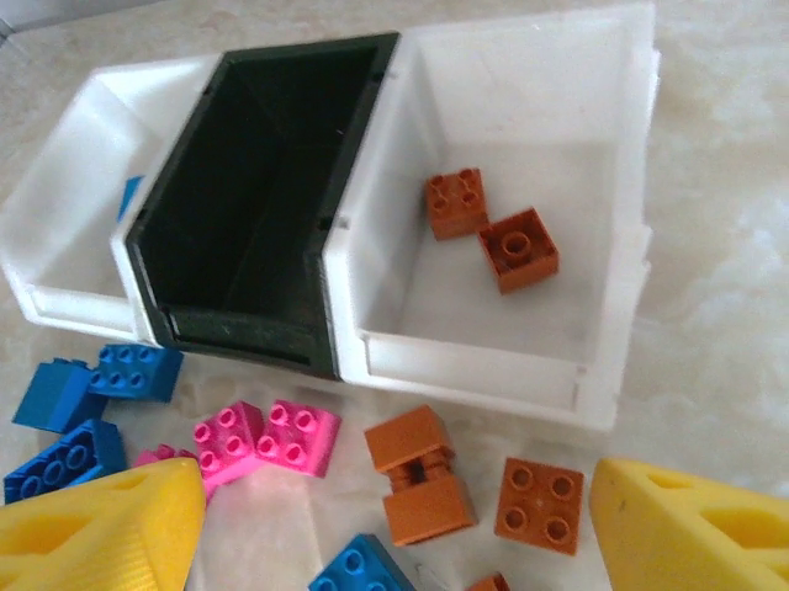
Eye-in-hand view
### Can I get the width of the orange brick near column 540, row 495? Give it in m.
Around 0.031 metres.

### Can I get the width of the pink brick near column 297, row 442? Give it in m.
Around 0.035 metres.

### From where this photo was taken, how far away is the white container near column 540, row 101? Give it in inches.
Around 10.3 inches.

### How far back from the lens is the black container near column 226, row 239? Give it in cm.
Around 30.6 centimetres.

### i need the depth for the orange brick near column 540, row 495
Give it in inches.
Around 7.6 inches.

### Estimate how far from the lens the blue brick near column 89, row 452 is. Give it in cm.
Around 27.3 centimetres.

